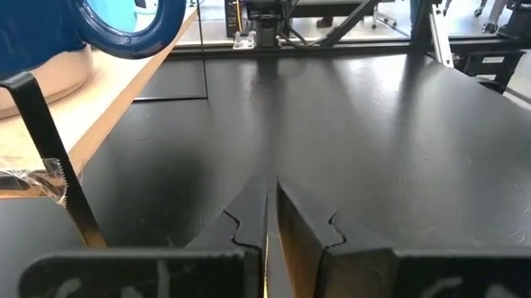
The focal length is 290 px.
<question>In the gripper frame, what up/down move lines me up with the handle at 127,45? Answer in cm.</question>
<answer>Up 4.9 cm</answer>
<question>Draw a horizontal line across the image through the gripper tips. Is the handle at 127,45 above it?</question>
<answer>Yes</answer>
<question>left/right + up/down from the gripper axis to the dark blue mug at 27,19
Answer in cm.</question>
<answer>Left 10.7 cm, up 6.2 cm</answer>
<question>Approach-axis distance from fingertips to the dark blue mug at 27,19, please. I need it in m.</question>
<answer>0.041 m</answer>
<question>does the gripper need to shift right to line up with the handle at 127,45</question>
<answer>No</answer>
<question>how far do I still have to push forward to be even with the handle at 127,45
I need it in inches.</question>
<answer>2.7 in</answer>
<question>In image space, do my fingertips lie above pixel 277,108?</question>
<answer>No</answer>
